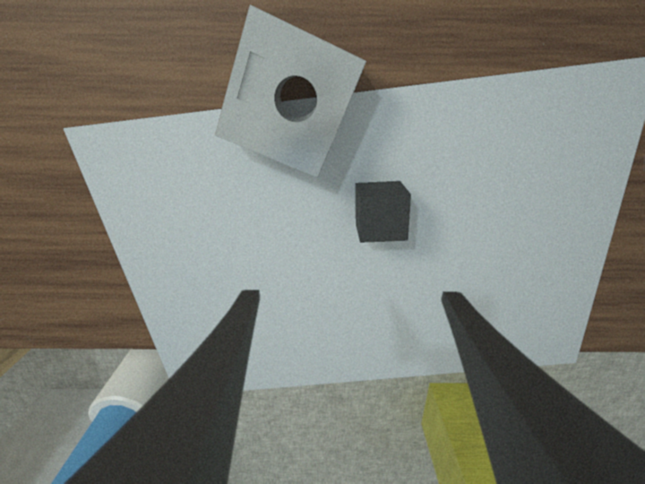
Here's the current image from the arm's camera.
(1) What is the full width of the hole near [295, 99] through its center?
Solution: around 1.4 in
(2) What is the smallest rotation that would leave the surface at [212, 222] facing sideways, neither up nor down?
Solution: around 90 degrees
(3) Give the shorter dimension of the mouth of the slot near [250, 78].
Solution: around 0.5 in
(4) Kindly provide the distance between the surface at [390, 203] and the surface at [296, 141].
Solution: around 4.0 in
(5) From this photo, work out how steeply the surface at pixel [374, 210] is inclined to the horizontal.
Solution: around 0 degrees
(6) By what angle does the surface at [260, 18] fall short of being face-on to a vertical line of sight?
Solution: around 0 degrees
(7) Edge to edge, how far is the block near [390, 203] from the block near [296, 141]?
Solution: around 1.7 in
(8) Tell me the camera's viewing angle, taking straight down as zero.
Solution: around 26 degrees
